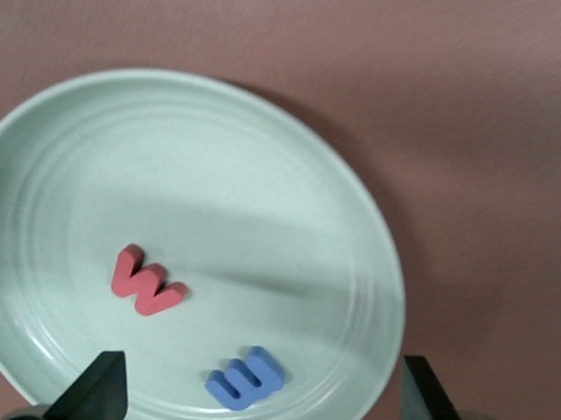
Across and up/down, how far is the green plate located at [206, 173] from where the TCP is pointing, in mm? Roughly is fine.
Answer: left: 27 millimetres / up: 71 millimetres
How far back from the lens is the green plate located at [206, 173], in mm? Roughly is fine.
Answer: 201 millimetres
